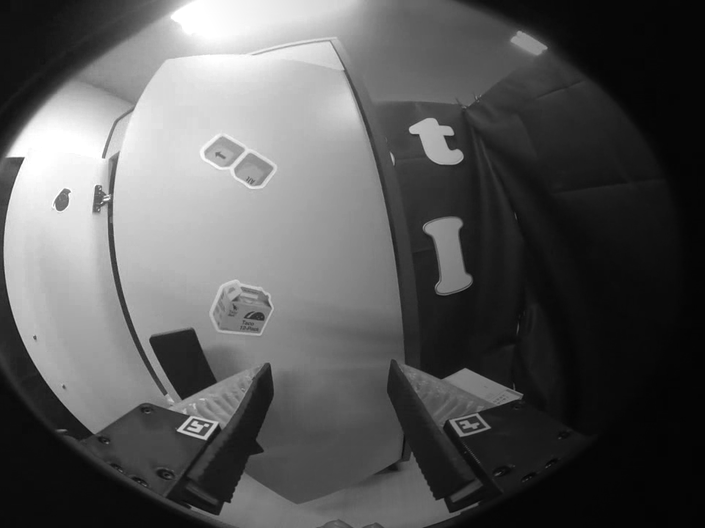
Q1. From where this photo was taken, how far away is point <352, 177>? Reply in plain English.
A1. It's 240 mm away.

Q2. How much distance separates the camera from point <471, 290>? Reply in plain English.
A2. I'd estimate 805 mm.

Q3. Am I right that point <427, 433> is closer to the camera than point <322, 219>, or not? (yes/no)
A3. yes

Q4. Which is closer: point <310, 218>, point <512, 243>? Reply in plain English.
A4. The nearer one is point <310, 218>.

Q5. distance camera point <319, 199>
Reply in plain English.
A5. 232 mm, roughly.

